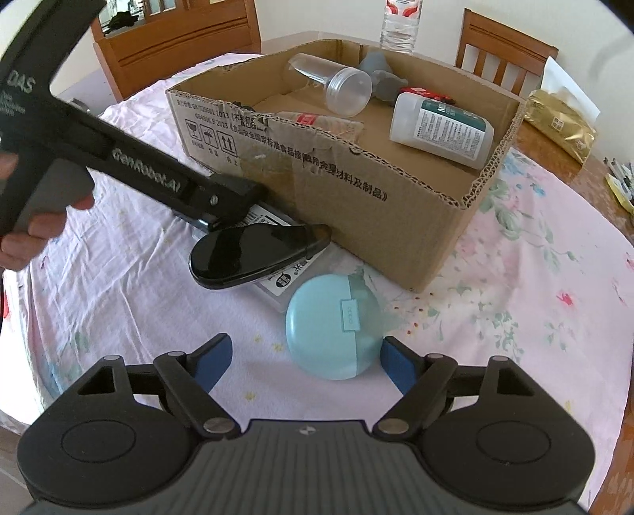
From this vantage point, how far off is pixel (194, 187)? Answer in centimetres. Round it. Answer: 13 cm or so.
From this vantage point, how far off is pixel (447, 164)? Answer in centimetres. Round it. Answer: 21 cm or so.
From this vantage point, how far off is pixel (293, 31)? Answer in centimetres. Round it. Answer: 122 cm or so.
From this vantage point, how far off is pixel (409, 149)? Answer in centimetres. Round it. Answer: 23 cm or so.
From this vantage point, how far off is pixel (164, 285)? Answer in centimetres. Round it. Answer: 18 cm or so.
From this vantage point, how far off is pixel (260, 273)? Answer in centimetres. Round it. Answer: 16 cm or so.
